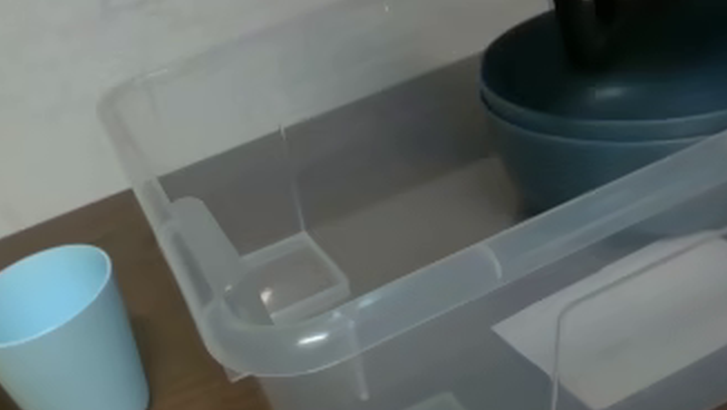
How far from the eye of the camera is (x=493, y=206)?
1.503 feet

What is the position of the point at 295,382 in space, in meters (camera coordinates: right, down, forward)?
(-0.018, 0.047, 0.189)

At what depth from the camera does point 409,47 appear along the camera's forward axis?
46.0cm

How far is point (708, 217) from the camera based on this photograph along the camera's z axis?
232mm

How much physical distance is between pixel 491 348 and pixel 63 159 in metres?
0.457

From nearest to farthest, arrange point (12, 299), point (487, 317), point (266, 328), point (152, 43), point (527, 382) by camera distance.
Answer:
point (266, 328) → point (487, 317) → point (527, 382) → point (12, 299) → point (152, 43)

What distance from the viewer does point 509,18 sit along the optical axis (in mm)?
480

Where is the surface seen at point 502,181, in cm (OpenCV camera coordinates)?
(8.5, -1.4, 47.9)

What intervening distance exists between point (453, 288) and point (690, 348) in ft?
0.409

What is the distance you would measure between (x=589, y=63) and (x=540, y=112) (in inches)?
2.01

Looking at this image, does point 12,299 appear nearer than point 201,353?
Yes

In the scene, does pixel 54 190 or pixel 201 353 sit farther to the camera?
pixel 54 190

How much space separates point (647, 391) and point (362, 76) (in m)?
0.253

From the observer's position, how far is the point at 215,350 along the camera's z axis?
7.12 inches

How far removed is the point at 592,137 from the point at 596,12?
6.4 centimetres

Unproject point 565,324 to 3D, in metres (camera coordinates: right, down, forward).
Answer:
(0.058, 0.036, 0.226)

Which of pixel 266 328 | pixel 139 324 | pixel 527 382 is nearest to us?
pixel 266 328

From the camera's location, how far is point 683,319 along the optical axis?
0.258 meters

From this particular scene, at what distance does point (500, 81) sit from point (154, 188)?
210mm

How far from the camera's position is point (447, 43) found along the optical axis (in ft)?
1.538

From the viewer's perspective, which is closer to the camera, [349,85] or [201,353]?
[201,353]

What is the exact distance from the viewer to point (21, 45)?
522 millimetres

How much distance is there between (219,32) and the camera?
0.580 metres
